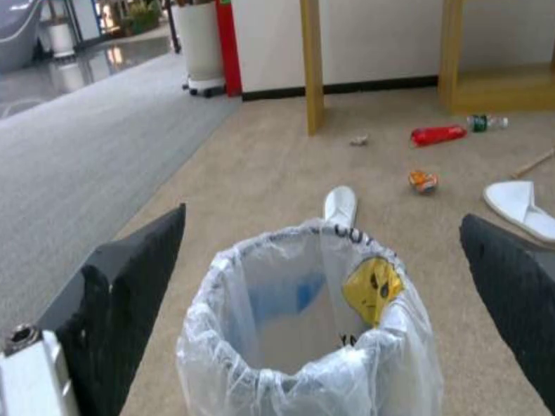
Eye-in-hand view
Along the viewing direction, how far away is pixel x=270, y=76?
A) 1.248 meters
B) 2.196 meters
B)

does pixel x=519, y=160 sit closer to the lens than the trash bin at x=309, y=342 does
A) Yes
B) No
B)

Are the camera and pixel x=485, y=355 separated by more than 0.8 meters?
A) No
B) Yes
A)

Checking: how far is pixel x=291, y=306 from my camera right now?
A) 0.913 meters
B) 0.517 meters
B)

